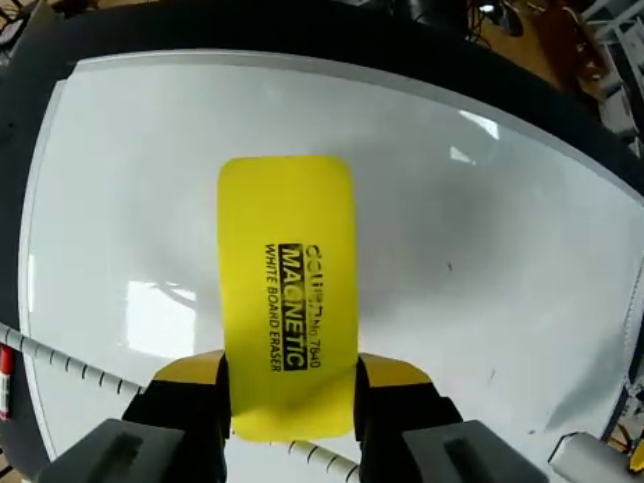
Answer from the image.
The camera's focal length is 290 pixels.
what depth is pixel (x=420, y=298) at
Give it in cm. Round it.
Approx. 21 centimetres
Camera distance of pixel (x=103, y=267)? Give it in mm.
Approx. 180 millimetres
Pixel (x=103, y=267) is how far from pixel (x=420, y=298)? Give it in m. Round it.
Approx. 0.24 metres
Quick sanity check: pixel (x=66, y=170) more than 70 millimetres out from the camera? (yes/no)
Yes
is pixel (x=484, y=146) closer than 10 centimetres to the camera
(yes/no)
No
